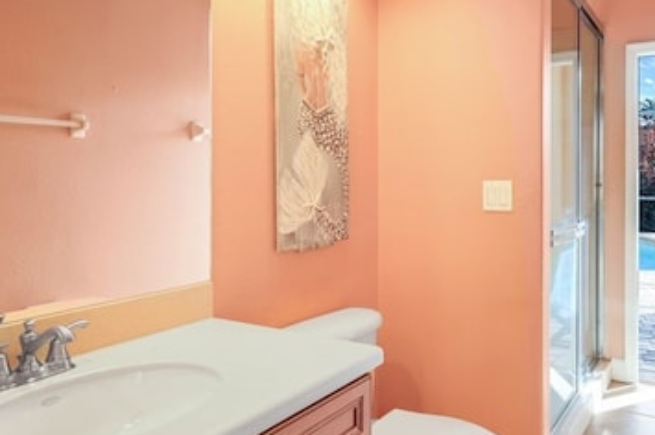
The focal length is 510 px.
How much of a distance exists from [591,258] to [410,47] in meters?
1.77

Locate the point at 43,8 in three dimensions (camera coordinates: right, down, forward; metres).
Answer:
(-0.61, -0.47, 1.23)

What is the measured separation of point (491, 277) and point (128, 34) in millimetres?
1443

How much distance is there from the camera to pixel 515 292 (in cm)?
188

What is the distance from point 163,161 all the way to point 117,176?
0.12m

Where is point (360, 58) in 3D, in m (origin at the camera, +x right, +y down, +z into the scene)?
(0.15, -0.65, 2.06)

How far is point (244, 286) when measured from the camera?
66.4 inches

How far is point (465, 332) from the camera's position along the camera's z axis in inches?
79.3

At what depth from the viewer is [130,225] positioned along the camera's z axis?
1.44 metres

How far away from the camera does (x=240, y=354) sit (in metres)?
1.25

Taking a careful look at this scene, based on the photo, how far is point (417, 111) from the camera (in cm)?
205

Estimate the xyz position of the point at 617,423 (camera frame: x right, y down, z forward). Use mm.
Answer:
(1519, 1078, 2524)

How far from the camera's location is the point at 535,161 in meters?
1.78

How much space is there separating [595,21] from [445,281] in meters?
1.95

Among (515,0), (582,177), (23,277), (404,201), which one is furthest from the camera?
(582,177)

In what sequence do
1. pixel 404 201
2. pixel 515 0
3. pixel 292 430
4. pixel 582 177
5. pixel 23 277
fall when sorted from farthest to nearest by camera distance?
1. pixel 582 177
2. pixel 404 201
3. pixel 515 0
4. pixel 23 277
5. pixel 292 430

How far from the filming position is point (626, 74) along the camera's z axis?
9.13ft

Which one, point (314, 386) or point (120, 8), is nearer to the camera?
point (314, 386)

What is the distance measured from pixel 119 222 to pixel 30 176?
23 cm

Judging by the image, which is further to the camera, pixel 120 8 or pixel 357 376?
pixel 120 8

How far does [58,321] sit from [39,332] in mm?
48

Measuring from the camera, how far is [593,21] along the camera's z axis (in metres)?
2.70

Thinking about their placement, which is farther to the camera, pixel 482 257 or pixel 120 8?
pixel 482 257
